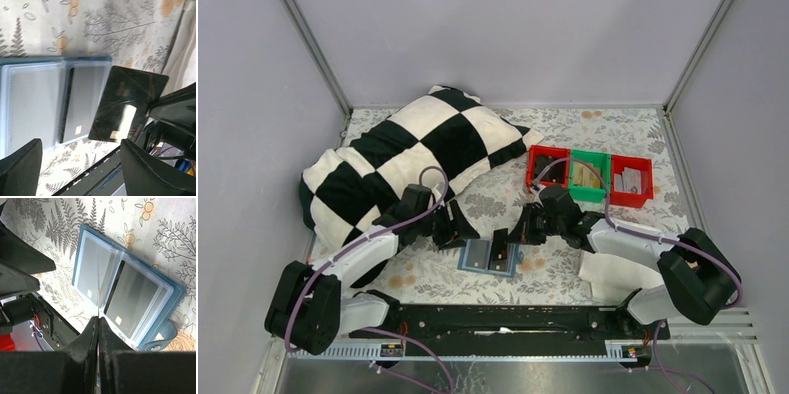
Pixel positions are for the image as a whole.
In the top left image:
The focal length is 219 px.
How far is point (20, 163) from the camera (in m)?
0.10
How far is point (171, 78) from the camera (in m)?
0.39
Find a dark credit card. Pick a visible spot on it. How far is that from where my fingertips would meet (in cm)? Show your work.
Where the fingertips would meet: pixel (82, 140), depth ~ 14.9 cm
Dark credit card: pixel (127, 105), depth ~ 20.6 cm
Forward = object depth - fingertip depth = 20.6 - 14.9 = 5.7 cm
Right of the fingertips ~ 4.2 cm
Down from the fingertips ~ -2.5 cm
Total distance = sqrt(forward**2 + right**2 + down**2) = sqrt(5.7**2 + 4.2**2 + (-2.5)**2) = 7.5 cm
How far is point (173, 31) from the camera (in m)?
0.37
